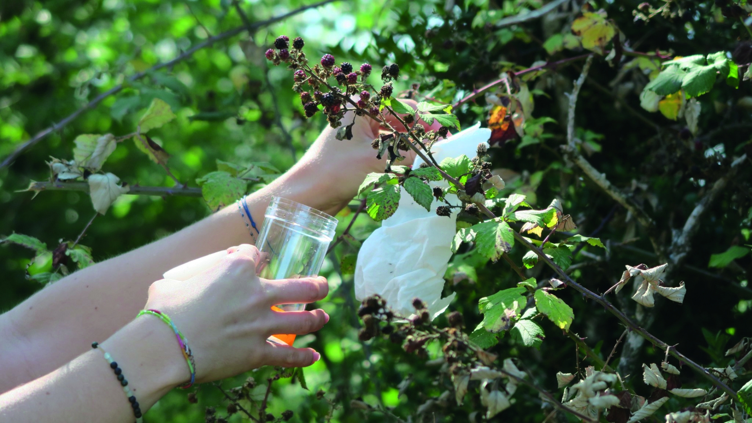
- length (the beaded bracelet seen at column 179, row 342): 5 cm
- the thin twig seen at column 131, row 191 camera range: 74 cm
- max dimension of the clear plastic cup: 10 cm
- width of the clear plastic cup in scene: 5 cm
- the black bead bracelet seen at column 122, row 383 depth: 49 cm
